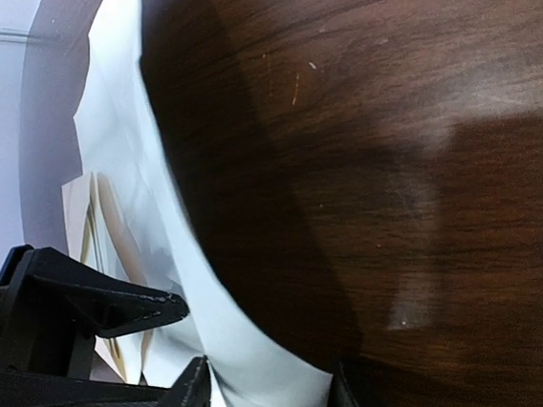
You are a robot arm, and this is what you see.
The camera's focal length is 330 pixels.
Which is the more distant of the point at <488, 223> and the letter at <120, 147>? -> the letter at <120, 147>
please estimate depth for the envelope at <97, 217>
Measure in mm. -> 207 mm
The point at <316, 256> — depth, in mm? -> 95 mm
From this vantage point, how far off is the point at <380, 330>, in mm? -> 83 mm
